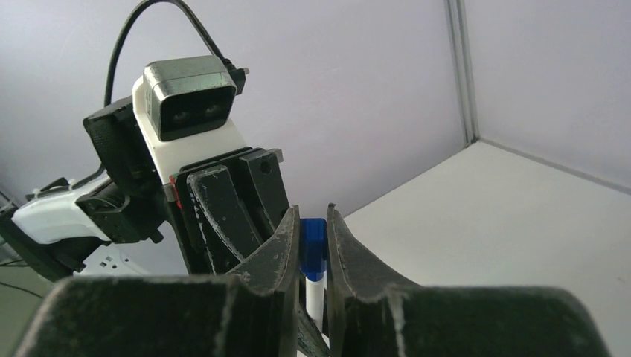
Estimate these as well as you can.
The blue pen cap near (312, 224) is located 2.4 centimeters from the end effector's fingertips.
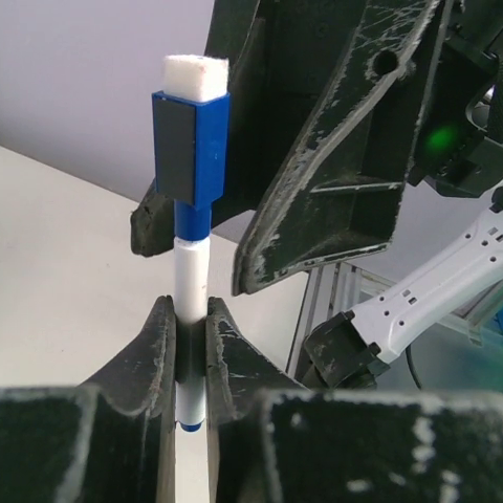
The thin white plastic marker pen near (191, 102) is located 7.6 centimeters from the end effector's fingertips.
